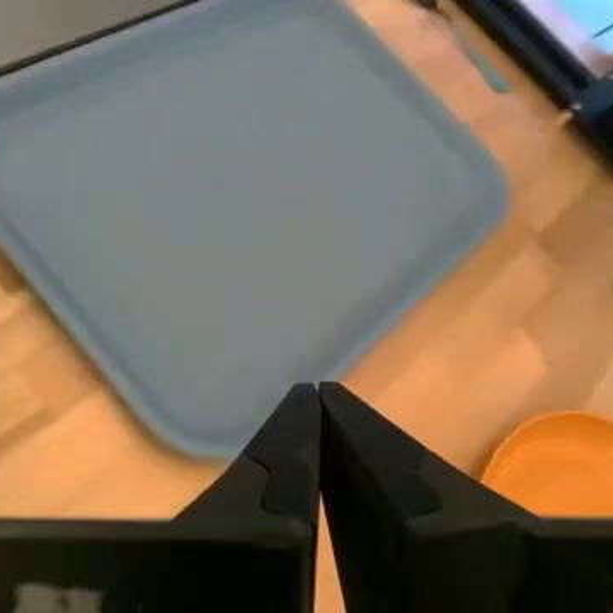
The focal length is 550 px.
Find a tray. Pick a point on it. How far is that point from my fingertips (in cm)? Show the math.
Where the fingertips would meet: pixel (307, 408), depth ~ 11.0 cm
Tray: pixel (230, 189), depth ~ 48.5 cm
Forward = object depth - fingertip depth = 48.5 - 11.0 = 37.5 cm
Right of the fingertips ~ -3.3 cm
Down from the fingertips ~ -12.6 cm
Straight-line distance = sqrt(forward**2 + right**2 + down**2) = sqrt(37.5**2 + (-3.3)**2 + (-12.6)**2) = 39.7 cm
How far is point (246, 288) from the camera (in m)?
0.454
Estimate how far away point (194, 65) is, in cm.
52.5
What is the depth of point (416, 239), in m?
0.530
